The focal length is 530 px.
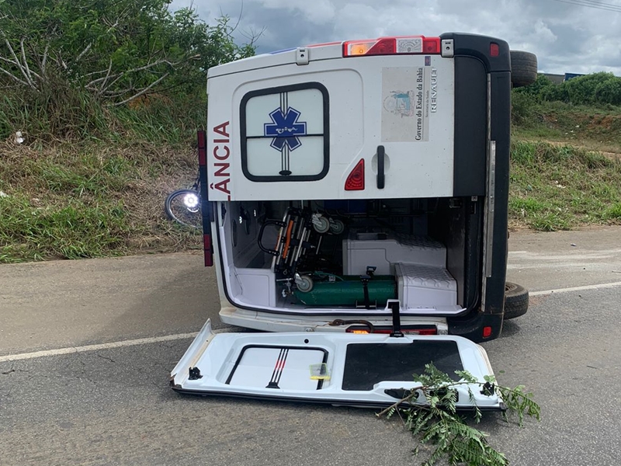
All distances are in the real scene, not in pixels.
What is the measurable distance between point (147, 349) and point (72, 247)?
4.15 metres

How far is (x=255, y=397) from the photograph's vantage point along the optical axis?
11.0 feet

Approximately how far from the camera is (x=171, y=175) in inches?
416

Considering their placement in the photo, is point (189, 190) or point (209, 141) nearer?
point (209, 141)

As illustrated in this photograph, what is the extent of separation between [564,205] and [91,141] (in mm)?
10496

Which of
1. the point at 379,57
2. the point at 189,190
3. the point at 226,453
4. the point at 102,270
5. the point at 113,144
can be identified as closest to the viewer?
the point at 226,453

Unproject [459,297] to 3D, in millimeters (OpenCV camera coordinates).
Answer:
(1214, 520, 4307)

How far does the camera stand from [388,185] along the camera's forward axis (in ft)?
11.9

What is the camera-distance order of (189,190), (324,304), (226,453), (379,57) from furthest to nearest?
1. (189,190)
2. (324,304)
3. (379,57)
4. (226,453)

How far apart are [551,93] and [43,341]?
37.3 m

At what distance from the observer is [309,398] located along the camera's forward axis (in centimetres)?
329

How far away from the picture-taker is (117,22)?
38.9ft

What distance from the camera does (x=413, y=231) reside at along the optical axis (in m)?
6.21

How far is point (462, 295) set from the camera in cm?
423

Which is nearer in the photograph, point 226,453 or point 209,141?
point 226,453

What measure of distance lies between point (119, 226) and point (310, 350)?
5724mm

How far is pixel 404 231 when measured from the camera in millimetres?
6138

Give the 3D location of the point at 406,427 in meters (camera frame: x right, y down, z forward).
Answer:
(0.56, 1.14, 3.12)

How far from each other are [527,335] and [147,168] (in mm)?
8099

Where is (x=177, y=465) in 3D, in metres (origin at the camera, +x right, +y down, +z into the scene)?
(-0.71, 1.24, 2.82)

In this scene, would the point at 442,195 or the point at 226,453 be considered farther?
the point at 442,195

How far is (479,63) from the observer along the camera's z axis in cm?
345

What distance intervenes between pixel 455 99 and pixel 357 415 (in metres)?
2.13
